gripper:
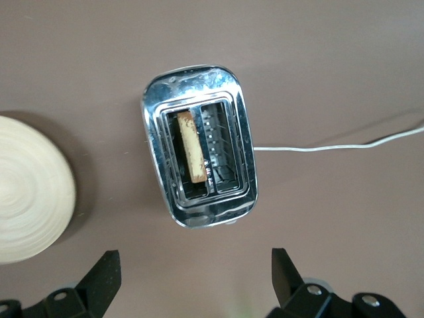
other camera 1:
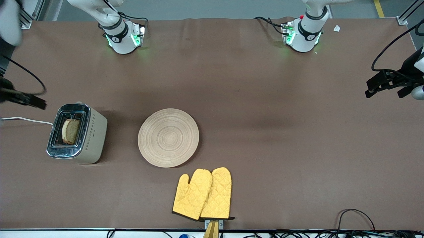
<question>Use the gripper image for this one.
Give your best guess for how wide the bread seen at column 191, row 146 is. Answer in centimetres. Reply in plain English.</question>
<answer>Around 2.5 centimeters, I'd say.</answer>
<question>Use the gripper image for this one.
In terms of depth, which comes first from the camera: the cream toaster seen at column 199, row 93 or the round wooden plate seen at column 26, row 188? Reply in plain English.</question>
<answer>That's the cream toaster.</answer>
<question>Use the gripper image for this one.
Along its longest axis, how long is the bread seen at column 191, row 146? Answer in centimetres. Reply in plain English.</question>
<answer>That's around 10.9 centimeters.</answer>
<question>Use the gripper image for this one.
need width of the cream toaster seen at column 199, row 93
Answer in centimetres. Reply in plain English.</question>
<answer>I'd say 15.4 centimeters.</answer>
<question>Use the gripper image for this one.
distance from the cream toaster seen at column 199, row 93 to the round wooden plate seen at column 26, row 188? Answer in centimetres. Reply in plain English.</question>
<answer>About 41.6 centimeters.</answer>
